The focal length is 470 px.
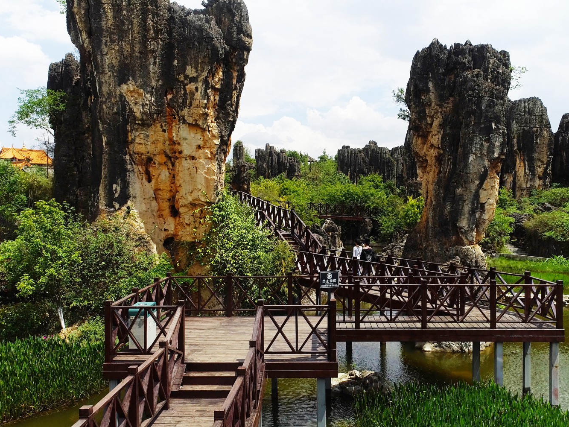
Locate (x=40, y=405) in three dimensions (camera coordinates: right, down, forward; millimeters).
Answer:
(-4996, 3952, 10145)

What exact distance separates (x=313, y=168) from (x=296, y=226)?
1592 inches

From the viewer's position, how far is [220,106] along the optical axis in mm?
16501

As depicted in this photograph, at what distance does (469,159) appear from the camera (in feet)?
74.2

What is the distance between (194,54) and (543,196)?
3721 centimetres

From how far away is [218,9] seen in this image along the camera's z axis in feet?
54.1

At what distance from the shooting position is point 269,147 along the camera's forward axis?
5529 cm

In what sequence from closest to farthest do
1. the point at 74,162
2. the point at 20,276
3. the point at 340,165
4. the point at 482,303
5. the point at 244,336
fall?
the point at 244,336 < the point at 482,303 < the point at 20,276 < the point at 74,162 < the point at 340,165

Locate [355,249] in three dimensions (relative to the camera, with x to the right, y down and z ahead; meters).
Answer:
(2.24, 1.13, 14.55)

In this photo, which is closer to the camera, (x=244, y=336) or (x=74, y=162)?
(x=244, y=336)

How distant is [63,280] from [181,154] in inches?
203

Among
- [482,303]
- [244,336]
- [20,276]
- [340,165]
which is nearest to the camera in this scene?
[244,336]

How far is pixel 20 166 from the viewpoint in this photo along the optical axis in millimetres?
23336

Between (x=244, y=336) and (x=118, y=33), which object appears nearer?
(x=244, y=336)

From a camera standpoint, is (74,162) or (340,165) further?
(340,165)

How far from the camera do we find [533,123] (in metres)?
42.9

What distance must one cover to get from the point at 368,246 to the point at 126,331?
8659 mm

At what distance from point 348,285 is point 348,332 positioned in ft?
3.50

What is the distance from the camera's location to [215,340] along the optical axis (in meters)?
9.09

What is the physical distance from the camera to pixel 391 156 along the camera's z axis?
183 ft

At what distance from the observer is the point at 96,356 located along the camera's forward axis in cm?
1128

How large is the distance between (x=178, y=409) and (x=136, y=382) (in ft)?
4.77

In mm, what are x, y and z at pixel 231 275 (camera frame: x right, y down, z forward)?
(-1131, 1350, 10302)
